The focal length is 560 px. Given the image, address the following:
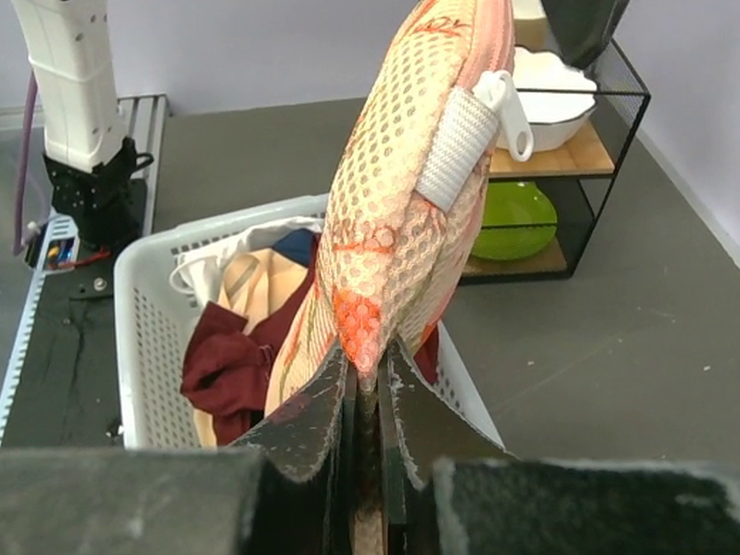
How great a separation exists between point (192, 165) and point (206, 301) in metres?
0.33

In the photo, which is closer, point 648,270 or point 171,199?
point 648,270

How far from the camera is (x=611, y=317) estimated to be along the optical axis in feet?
2.03

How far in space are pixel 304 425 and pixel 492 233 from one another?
0.56 meters

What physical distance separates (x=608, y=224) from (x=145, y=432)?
588mm

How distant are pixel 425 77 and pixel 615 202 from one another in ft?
2.26

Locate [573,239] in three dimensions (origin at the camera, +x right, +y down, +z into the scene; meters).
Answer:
(0.231, -0.044, 0.625)

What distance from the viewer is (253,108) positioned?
872 mm

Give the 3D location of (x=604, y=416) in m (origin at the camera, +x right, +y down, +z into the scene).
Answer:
(0.231, 0.137, 0.542)

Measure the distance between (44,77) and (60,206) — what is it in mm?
157

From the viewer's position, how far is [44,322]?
0.61 m

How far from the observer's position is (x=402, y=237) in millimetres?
127

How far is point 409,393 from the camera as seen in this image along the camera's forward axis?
0.11m

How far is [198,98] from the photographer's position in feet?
2.98

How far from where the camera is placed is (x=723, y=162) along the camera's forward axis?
715 mm

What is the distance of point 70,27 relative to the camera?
0.44 metres

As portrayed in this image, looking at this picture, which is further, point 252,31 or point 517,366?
point 252,31

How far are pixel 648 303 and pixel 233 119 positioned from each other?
63.7 centimetres

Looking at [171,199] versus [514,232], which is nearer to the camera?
[514,232]

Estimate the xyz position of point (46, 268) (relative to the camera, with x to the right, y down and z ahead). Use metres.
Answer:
(-0.380, -0.010, 0.659)

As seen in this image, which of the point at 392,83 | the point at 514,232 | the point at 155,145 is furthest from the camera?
the point at 155,145

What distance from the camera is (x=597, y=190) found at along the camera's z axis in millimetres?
582

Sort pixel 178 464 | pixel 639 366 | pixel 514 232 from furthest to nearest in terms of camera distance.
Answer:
pixel 514 232 > pixel 639 366 > pixel 178 464
